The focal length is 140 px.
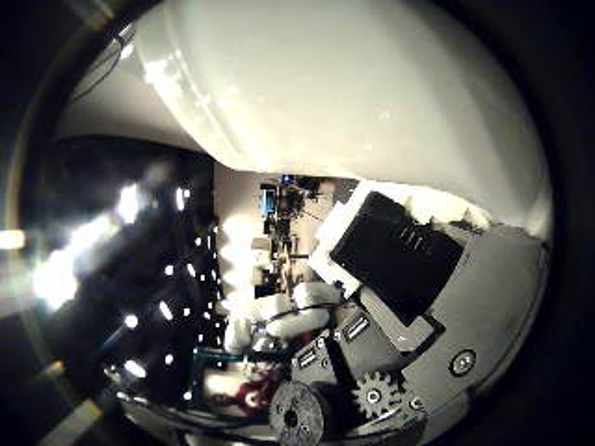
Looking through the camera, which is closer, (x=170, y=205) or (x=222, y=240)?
(x=170, y=205)

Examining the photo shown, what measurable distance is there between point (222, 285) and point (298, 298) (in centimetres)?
730.0

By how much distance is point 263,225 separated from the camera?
6048 millimetres

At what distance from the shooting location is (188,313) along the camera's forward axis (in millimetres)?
3422

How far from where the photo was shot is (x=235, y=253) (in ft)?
19.82

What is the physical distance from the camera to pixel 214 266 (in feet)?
18.85

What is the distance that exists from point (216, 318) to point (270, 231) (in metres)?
4.92

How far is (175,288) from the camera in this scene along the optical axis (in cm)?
305.9

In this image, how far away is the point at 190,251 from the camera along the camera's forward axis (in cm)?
404.7

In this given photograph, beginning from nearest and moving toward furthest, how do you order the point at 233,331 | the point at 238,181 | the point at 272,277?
the point at 233,331, the point at 272,277, the point at 238,181

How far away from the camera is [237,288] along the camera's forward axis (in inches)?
240.86

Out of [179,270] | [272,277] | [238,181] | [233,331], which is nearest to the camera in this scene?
[233,331]

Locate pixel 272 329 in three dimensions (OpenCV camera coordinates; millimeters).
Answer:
(-69, 333, 352)

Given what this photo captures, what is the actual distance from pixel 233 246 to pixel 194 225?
6.902 ft

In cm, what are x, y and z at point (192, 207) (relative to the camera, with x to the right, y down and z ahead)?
(-357.3, -44.6, 418.9)

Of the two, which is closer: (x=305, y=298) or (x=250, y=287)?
(x=305, y=298)

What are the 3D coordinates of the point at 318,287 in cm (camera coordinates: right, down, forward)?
(8.5, 24.1, 47.1)

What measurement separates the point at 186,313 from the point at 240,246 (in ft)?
11.56

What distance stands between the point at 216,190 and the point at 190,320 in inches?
208.27

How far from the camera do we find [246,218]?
5920mm

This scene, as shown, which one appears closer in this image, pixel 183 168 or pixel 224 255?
pixel 183 168

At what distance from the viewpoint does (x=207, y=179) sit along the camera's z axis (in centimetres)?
504.4

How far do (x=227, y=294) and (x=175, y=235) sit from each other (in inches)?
168.24
